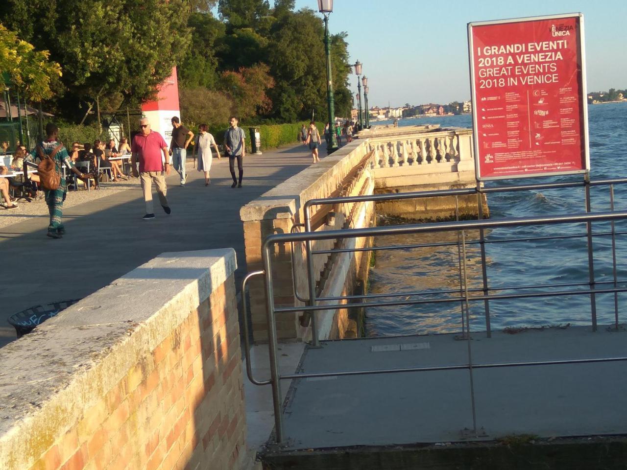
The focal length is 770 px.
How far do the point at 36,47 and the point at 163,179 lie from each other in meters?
16.2

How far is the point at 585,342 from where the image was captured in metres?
5.92

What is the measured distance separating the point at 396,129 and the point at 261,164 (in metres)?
17.4

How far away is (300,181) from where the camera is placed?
862 centimetres

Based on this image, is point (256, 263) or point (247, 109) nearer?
point (256, 263)

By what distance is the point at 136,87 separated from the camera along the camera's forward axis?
102 feet

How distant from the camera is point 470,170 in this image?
2744 cm

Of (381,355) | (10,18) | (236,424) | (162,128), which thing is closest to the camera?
(236,424)

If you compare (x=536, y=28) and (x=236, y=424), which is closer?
(x=236, y=424)

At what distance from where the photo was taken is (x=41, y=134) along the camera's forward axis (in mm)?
25812

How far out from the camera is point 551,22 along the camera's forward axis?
19.9 feet

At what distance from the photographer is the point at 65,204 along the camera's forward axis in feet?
59.1

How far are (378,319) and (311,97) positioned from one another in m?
68.7

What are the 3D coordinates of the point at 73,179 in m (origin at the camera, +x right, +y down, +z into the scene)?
(-6.72, -1.54, 21.52)

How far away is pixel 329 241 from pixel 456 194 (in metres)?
3.49

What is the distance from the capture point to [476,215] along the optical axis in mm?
25328

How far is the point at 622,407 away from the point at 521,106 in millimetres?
2593

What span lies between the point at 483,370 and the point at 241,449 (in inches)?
85.7

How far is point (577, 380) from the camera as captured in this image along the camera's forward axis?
16.8 feet

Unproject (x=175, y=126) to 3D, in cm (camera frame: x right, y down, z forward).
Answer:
(-355, -279, 1981)

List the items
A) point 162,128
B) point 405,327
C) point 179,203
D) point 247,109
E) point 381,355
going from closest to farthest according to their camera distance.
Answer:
point 381,355 → point 405,327 → point 179,203 → point 162,128 → point 247,109

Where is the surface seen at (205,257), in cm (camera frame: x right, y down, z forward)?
(-53, 11, 377)
